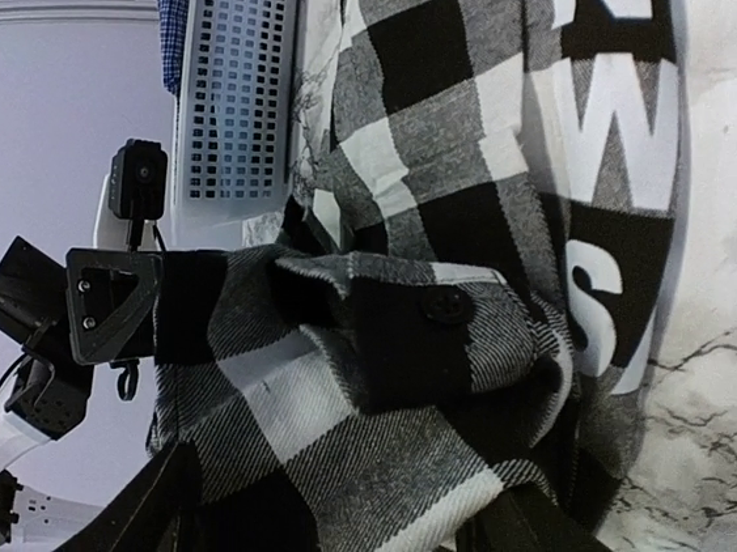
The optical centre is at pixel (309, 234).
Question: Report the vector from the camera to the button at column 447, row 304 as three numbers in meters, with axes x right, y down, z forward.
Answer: (0.033, 0.017, 0.104)

